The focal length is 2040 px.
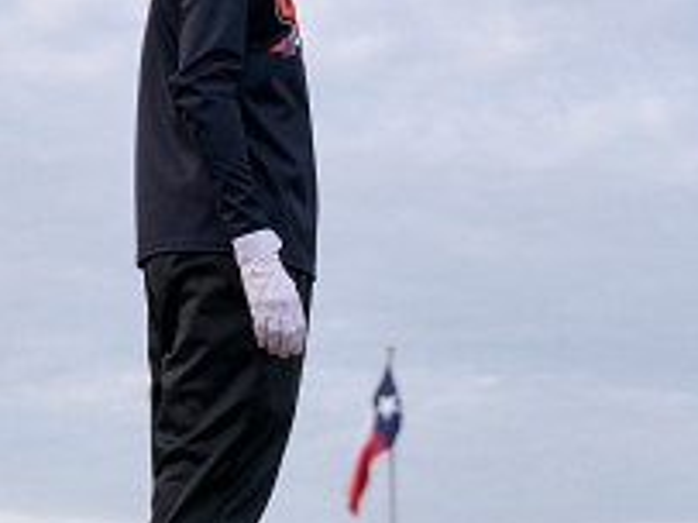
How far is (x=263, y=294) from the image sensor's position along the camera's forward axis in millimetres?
4387

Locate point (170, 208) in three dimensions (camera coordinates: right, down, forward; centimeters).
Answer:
(-40, -12, 473)

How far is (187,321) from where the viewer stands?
15.1ft

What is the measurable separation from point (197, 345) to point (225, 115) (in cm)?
51

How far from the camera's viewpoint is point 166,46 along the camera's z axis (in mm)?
4935

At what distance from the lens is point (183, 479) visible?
14.8 ft

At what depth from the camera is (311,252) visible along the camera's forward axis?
4.85m

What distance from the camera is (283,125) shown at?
192 inches

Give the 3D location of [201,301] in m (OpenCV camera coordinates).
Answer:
(-0.32, 0.09, 4.59)

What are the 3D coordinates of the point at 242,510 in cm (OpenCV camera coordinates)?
(-24, 56, 460)

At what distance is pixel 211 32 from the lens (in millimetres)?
4644

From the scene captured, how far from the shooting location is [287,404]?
4.69 m

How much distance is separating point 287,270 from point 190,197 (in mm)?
273

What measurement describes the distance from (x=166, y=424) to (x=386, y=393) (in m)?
31.2

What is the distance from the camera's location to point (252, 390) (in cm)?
457
